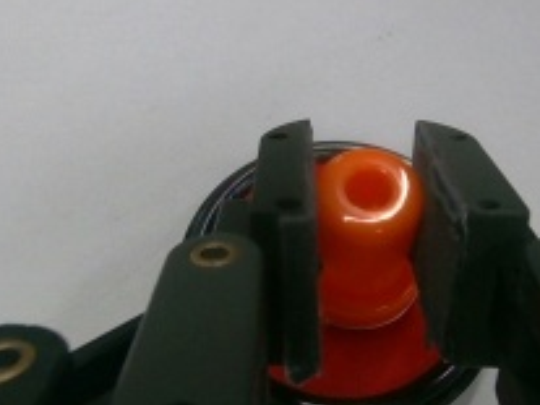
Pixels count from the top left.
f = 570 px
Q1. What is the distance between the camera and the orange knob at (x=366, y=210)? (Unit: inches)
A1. about 3.8 inches

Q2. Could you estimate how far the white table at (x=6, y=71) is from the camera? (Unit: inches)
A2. about 6.6 inches

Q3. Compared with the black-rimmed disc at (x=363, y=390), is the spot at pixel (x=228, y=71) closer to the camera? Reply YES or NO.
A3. NO

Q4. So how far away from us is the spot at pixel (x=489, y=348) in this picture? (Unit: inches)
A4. about 3.2 inches

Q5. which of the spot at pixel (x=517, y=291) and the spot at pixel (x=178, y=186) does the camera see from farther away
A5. the spot at pixel (x=178, y=186)

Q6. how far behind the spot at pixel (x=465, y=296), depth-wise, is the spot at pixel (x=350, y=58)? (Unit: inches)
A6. about 3.6 inches

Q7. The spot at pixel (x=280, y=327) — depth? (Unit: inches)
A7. about 3.2 inches

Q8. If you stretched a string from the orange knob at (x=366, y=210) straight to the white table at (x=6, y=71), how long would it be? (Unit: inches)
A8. about 4.8 inches

